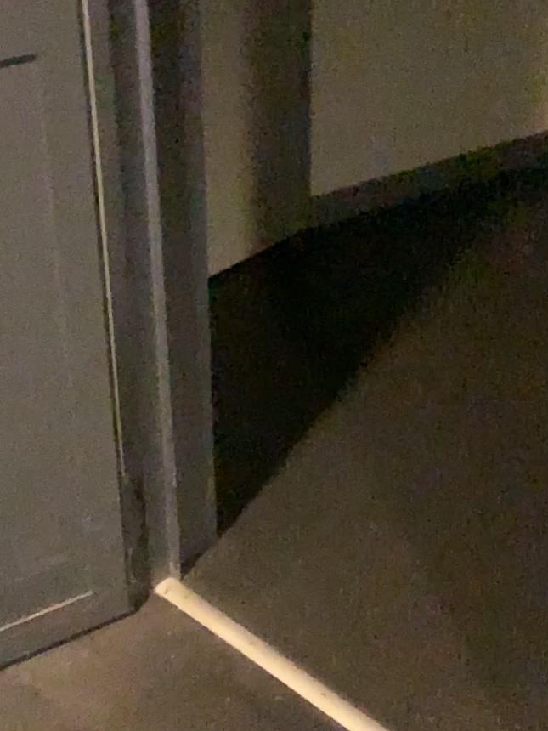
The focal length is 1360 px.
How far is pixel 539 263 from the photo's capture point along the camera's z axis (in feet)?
10.4

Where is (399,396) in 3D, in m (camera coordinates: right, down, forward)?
(0.25, 0.06, 2.72)

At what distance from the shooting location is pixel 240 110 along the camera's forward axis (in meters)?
3.07

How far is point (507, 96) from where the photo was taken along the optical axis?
3.56 meters

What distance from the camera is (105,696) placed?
204cm

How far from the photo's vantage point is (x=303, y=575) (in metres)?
2.27

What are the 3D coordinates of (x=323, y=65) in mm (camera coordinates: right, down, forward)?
(113, -698, 3147)

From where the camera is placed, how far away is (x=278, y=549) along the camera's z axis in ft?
7.63

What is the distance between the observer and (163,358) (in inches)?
82.0

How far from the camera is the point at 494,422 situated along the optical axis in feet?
8.65

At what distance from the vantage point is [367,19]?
3.18 metres

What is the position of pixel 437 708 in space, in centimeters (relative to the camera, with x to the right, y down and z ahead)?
(24, 50, 202)
